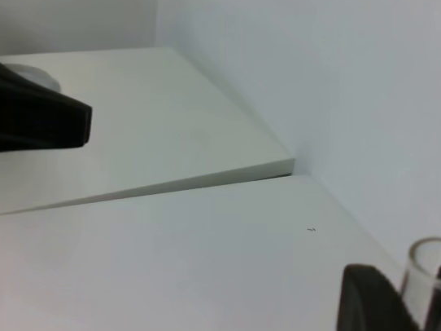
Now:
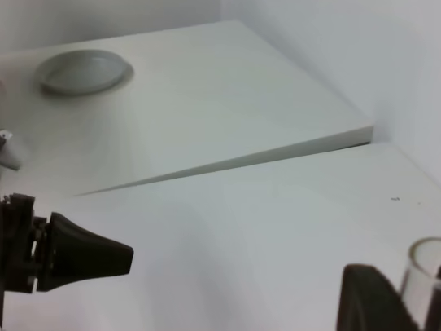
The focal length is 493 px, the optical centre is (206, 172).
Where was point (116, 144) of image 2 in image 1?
[39, 164]
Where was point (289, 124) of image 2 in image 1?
[216, 152]
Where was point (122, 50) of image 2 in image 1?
[50, 67]
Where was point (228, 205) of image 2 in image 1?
[153, 230]
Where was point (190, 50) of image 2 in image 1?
[121, 73]
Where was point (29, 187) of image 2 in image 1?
out of view
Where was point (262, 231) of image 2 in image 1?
[186, 259]
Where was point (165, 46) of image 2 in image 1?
[96, 67]
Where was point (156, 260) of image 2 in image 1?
[75, 287]
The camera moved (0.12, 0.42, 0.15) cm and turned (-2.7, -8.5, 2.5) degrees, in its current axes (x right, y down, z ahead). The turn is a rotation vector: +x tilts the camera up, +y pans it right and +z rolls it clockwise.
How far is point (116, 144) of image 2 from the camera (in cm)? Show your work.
Same point in image 1: (39, 164)
Lens distortion: small
Without the rotation = (39, 164) rotated by (2.7, 8.5, -2.5) degrees = (116, 147)
Shift in y = 147 − 144 = 3 px, too small to triangulate
Depth by eye ≈ 85.6 cm
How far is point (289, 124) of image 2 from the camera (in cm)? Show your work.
Same point in image 1: (216, 152)
Lens distortion: small
Without the rotation = (216, 152) rotated by (2.7, 8.5, -2.5) degrees = (289, 126)
Shift in y = 126 − 124 = 2 px, too small to triangulate
Depth by eye ≈ 89.7 cm
